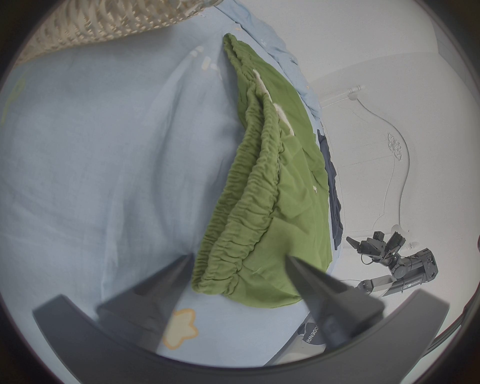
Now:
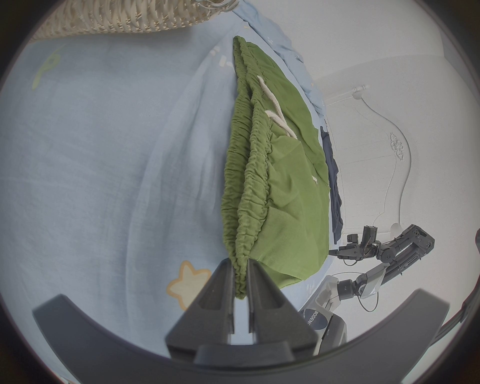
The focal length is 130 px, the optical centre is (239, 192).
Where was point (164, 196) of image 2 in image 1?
[132, 246]
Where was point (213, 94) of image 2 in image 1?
[191, 106]
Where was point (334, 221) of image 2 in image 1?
[334, 227]
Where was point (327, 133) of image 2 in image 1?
[324, 137]
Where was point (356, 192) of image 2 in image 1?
[355, 195]
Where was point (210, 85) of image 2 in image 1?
[188, 94]
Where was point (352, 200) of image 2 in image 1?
[351, 203]
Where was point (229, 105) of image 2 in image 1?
[212, 117]
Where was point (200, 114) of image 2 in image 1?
[173, 133]
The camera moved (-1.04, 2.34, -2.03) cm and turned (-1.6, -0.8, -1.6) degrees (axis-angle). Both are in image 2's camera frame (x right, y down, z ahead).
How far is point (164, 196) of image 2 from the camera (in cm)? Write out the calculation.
Same point in image 1: (132, 246)
Lens distortion: too large to triangulate
Estimated depth ≈ 7.7 cm
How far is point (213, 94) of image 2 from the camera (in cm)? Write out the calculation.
Same point in image 1: (191, 106)
Lens distortion: too large to triangulate
Estimated depth ≈ 11.3 cm
